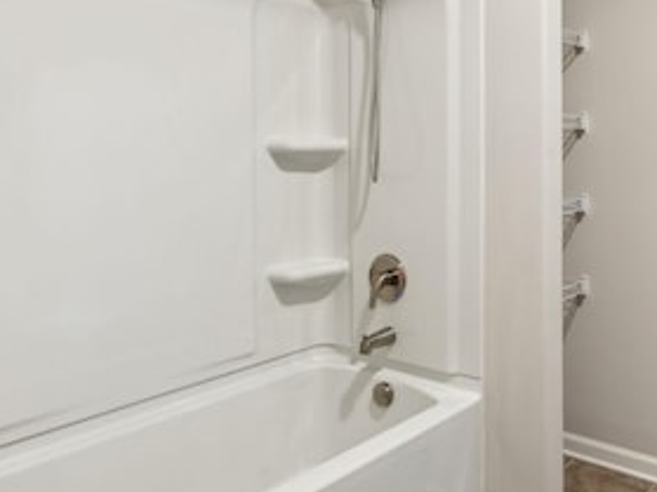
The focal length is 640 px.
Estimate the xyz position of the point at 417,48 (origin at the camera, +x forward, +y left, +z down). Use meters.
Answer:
(2.05, -0.30, -0.65)

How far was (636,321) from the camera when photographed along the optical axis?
2.26 m

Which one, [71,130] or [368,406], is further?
[368,406]

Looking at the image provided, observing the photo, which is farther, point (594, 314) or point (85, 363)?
point (594, 314)

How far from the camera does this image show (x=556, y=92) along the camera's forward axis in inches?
70.1

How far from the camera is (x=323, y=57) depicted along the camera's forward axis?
2.39 m

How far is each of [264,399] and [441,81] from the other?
3.92 feet

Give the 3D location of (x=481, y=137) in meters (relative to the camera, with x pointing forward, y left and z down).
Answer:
(1.92, -0.48, -0.33)

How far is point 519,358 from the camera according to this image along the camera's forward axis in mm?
1933

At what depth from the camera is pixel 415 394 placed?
2133 mm

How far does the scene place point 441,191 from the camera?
6.72 feet

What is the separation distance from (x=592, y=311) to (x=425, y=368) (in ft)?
2.41

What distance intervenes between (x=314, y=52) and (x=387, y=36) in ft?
1.08

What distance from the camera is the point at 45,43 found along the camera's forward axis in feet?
6.02

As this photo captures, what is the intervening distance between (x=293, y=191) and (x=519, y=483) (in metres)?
1.22

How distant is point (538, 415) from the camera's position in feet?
6.23

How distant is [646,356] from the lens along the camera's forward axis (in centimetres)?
225

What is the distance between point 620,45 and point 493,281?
1037 mm

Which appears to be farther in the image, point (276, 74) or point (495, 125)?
point (276, 74)

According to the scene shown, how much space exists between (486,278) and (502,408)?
40 centimetres

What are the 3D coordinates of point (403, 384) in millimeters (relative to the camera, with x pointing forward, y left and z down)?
(2185, -267, 449)
